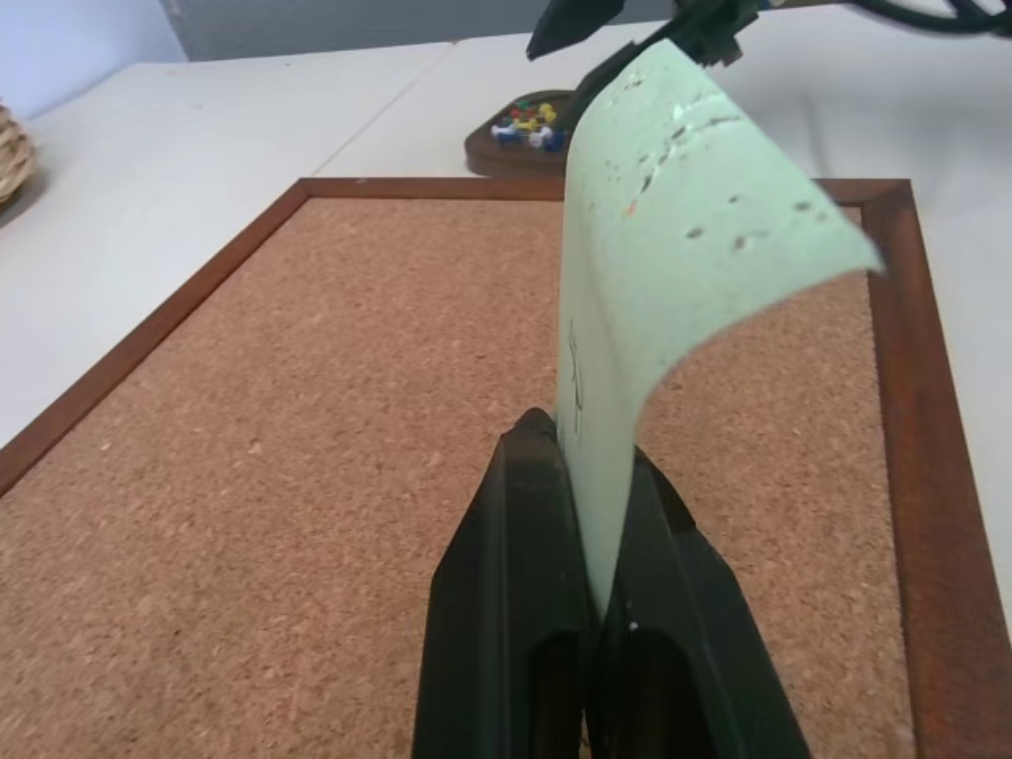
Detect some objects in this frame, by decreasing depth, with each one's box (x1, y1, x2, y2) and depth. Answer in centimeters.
- colorful push pin: [492, 125, 522, 147], 34.2 cm
- brown wooden tray: [465, 90, 572, 177], 33.3 cm
- cork board: [0, 183, 961, 757], 16.9 cm
- brown wooden tray: [0, 179, 1012, 757], 12.0 cm

